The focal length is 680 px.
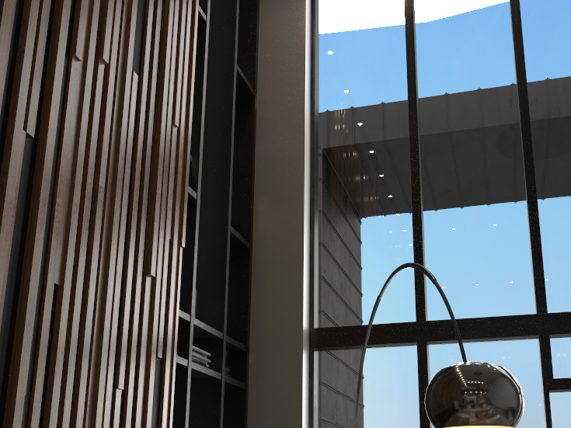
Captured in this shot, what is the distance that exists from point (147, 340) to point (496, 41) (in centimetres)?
392

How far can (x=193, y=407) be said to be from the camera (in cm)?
450

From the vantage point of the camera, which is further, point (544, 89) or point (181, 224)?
point (544, 89)

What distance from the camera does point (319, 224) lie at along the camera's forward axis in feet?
18.3

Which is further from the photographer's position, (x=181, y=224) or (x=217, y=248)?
(x=217, y=248)

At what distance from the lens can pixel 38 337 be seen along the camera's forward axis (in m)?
2.60

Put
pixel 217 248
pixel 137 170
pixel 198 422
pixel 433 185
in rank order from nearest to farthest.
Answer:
pixel 137 170 → pixel 198 422 → pixel 217 248 → pixel 433 185

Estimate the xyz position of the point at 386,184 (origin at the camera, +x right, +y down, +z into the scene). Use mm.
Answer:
(815, -235, 5525)

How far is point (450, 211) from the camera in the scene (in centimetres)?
526

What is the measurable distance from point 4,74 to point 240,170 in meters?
3.05

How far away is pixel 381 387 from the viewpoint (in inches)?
193

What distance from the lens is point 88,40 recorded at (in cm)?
321

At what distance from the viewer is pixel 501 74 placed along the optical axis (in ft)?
18.3

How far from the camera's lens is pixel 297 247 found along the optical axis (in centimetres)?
526

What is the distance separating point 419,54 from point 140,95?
3.02 m

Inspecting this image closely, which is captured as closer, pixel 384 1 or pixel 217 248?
pixel 217 248

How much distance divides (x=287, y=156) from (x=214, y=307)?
1489 millimetres

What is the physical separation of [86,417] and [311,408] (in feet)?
7.92

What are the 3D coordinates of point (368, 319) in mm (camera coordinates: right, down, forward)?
(636, 806, 5136)

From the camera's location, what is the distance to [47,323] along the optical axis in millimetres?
2650

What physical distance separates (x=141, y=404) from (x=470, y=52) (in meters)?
4.04

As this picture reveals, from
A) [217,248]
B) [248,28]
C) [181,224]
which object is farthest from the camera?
[248,28]

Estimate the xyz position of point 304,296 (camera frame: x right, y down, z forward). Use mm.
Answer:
(140, 620, 5106)
